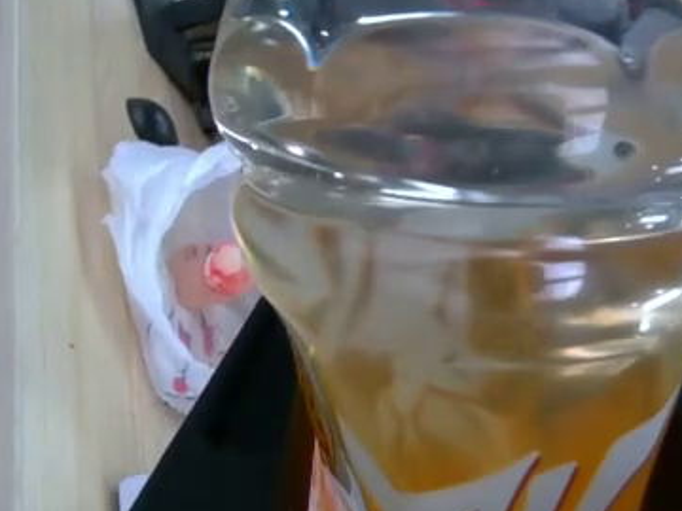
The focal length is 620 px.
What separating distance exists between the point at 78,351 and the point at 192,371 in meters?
0.099

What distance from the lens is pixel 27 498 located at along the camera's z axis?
315mm

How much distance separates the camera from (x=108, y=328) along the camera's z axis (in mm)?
449

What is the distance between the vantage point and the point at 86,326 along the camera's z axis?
42.4cm

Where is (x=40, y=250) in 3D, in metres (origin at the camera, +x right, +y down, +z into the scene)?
(-0.184, -0.002, 0.411)

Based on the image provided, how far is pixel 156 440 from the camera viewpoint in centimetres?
45.2

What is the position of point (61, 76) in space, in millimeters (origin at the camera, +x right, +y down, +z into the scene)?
(-223, -144, 538)

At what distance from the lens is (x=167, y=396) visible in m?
0.482

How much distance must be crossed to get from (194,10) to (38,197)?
1.722 ft

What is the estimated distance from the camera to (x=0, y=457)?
1.064ft

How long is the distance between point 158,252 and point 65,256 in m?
0.079

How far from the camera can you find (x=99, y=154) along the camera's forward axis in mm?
546

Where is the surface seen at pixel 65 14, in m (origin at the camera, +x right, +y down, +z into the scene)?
(-0.244, -0.216, 0.600)

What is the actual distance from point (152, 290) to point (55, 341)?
9.6cm

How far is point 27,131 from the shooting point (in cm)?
45.3

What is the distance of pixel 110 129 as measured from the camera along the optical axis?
1.932 ft
